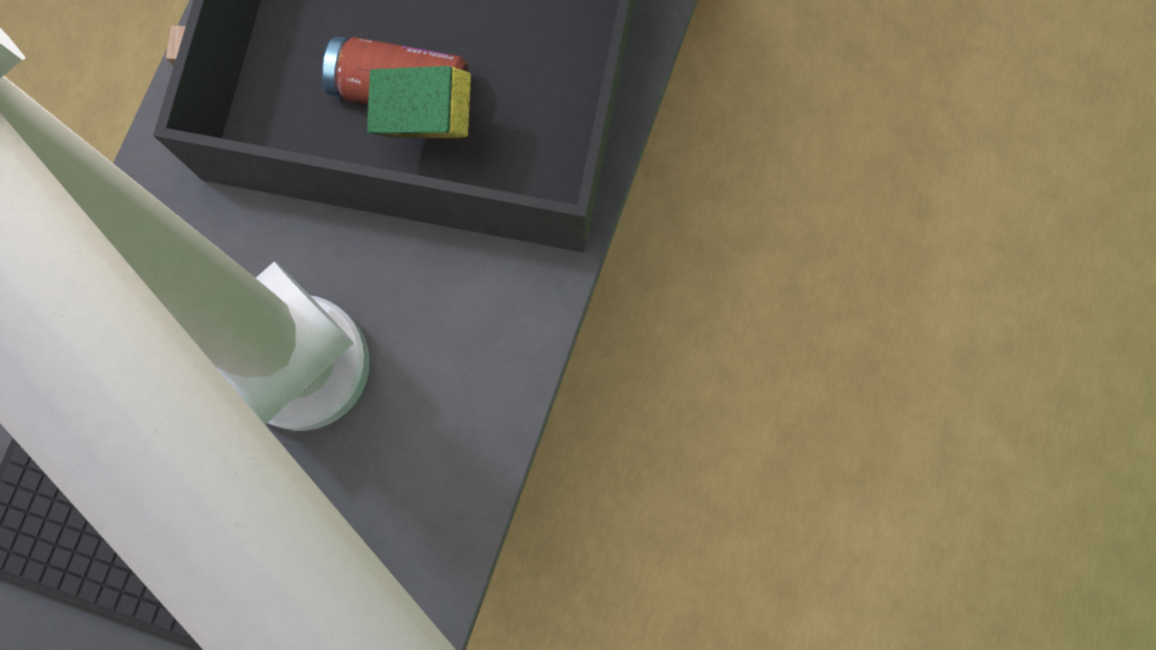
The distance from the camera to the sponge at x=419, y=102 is 35.9 inches.
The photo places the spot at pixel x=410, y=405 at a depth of 38.2 inches.
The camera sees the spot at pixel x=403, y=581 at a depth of 36.9 inches.
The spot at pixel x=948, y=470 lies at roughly 63.3 inches from the camera.
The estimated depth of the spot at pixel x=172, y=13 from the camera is 69.6 inches.
